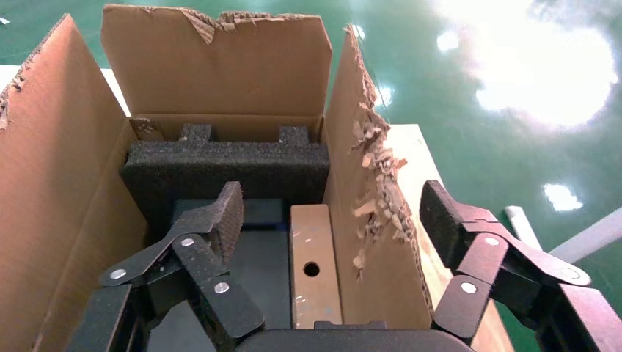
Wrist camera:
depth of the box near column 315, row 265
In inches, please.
Approx. 15.3 inches.
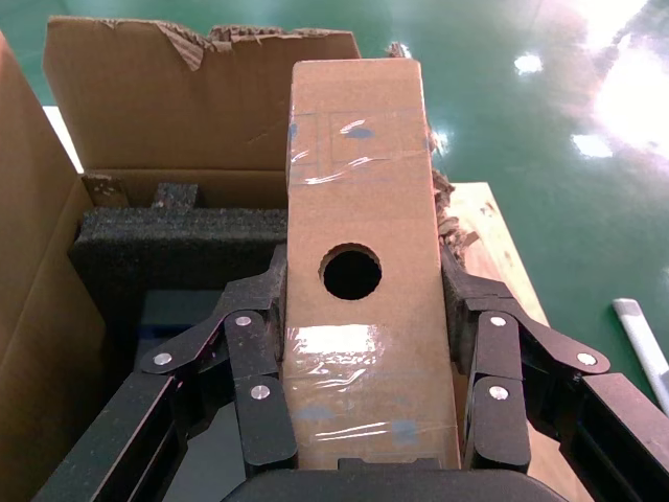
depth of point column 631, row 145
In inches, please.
Approx. 67.8 inches.
